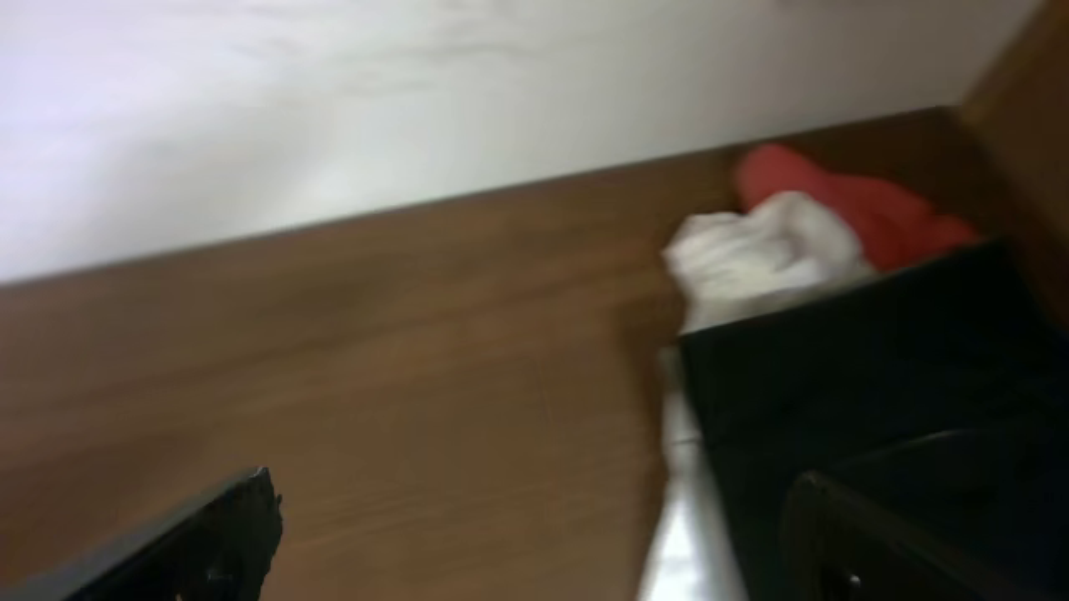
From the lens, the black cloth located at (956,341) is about 337 mm away.
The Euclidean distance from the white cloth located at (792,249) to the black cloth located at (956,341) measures 112 mm.
